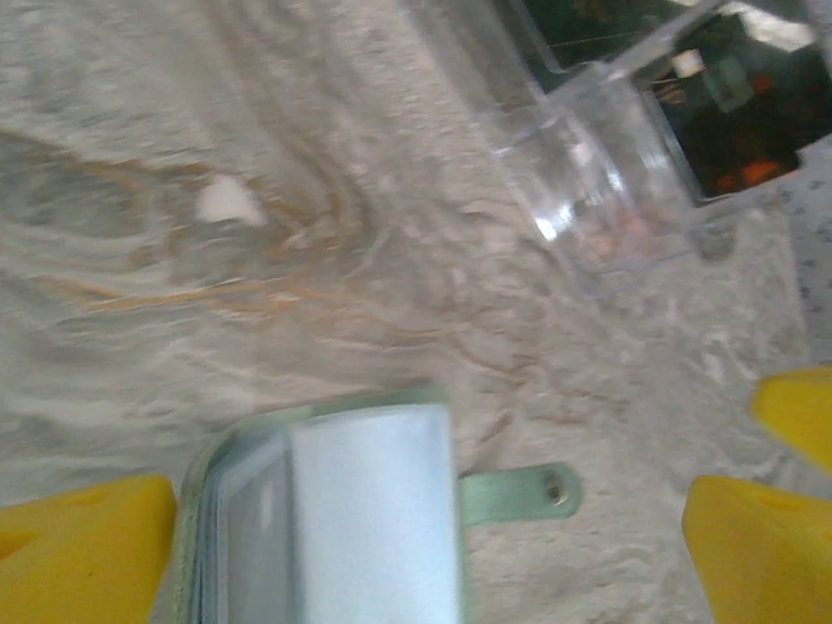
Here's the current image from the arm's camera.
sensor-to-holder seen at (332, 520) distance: 0.181 m
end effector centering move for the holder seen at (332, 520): left 0.034 m, then down 0.073 m
